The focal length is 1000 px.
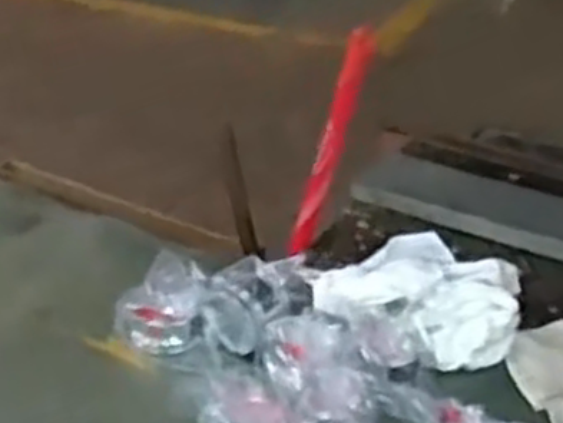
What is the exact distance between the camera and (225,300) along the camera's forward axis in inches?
38.29

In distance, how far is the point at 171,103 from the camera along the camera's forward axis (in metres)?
2.45

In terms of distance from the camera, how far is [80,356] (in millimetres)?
990

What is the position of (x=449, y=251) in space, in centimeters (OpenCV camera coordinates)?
(18.4, 4.5, 113.9)

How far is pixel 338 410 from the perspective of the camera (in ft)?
2.83

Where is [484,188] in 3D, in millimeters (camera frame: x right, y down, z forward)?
(234, -26, 1198)

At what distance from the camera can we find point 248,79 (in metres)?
2.42

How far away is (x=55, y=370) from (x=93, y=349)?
5.0 centimetres

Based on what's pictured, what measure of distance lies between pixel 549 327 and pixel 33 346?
1.679 ft

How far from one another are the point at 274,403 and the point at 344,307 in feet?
0.53

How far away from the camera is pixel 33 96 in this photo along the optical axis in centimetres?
245.3

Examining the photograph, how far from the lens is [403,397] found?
91.3 cm

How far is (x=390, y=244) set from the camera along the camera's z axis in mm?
1150

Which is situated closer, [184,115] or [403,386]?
[403,386]

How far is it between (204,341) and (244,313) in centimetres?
4.9

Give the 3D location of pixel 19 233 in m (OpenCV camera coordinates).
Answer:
(-0.304, 0.025, 1.141)

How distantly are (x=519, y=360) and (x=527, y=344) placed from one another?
0.03 metres

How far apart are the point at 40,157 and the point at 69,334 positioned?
1.54 meters

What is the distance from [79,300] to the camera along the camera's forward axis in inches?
41.83
